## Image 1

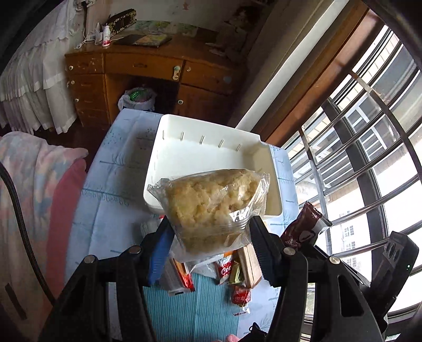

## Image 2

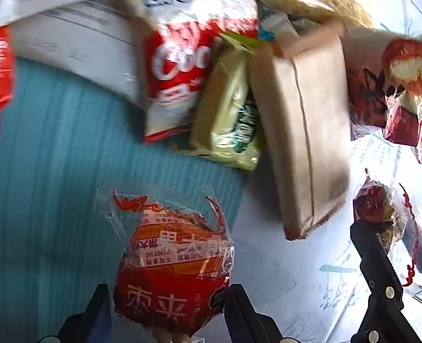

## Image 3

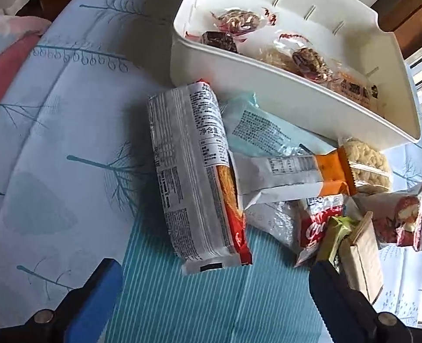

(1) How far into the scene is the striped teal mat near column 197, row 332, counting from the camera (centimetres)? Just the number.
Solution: 21.5
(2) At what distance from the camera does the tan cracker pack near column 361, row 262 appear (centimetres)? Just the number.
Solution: 23.4
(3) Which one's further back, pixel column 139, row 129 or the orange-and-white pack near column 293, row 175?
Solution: pixel column 139, row 129
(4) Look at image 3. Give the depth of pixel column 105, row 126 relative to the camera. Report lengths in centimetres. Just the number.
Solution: 25.1
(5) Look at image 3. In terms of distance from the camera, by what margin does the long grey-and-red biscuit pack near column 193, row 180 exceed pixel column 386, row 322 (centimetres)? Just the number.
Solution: 14.5
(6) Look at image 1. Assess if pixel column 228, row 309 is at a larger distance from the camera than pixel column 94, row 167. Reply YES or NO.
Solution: NO
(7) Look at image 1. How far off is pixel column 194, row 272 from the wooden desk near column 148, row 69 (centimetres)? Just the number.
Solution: 94.6
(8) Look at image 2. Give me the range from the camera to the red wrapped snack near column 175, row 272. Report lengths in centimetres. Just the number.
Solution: 8.9
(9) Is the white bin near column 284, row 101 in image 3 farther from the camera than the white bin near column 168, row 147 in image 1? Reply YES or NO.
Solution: NO
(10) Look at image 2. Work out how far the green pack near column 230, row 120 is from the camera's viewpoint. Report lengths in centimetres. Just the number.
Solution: 10.8
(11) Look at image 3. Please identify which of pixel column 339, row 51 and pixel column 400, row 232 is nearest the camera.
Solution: pixel column 400, row 232
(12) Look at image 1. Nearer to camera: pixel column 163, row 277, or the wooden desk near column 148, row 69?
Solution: pixel column 163, row 277
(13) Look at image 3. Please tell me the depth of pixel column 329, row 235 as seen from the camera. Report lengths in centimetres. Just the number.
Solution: 24.3
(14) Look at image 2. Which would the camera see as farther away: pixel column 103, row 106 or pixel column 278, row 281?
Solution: pixel column 278, row 281
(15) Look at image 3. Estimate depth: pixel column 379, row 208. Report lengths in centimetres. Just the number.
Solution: 25.9
